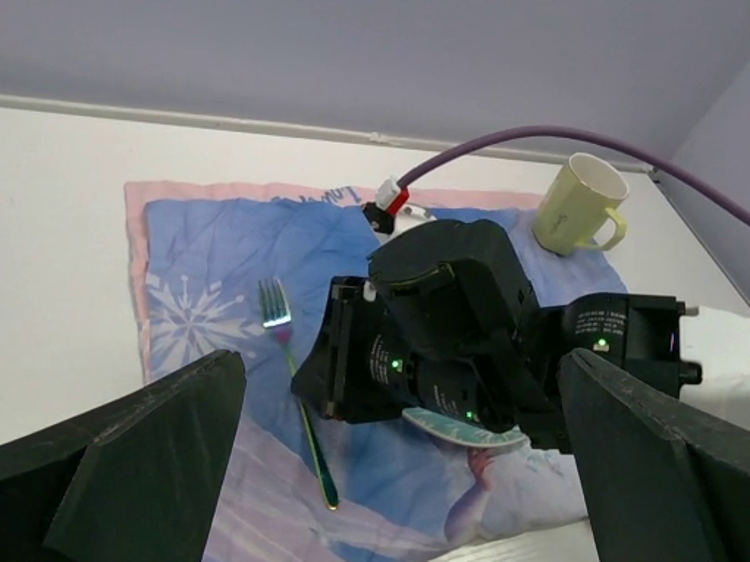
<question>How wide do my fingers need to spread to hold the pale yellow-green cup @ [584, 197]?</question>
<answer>103 mm</answer>
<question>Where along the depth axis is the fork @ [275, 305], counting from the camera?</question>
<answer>520 mm</answer>
